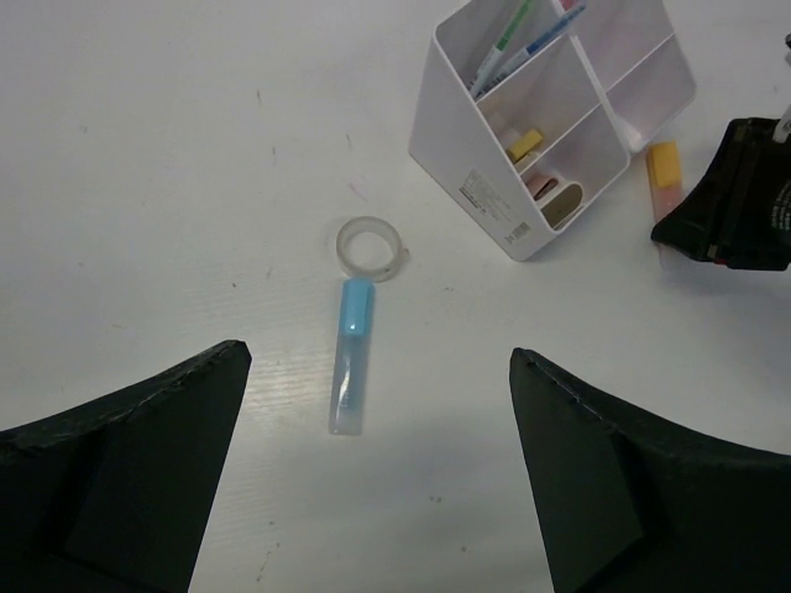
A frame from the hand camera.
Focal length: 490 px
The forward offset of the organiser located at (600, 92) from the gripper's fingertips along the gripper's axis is 25.1 cm.
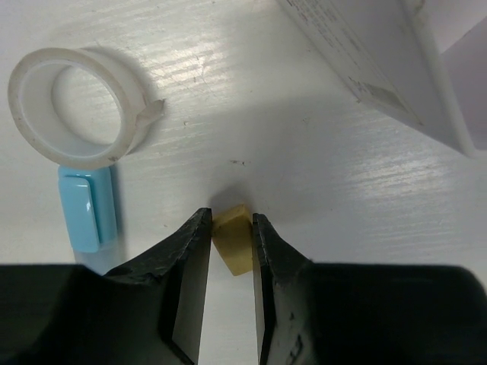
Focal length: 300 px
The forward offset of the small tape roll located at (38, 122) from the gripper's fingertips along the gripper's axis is 2.0 cm.
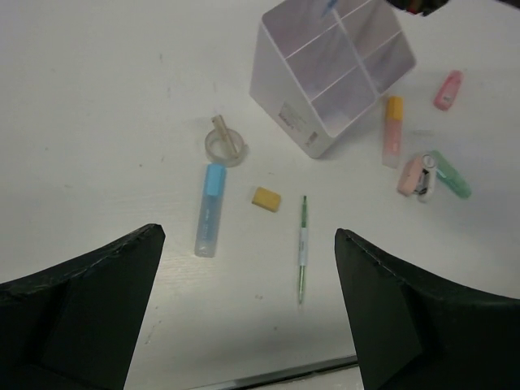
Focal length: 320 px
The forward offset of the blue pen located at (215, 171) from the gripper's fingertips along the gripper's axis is 20.0 cm.
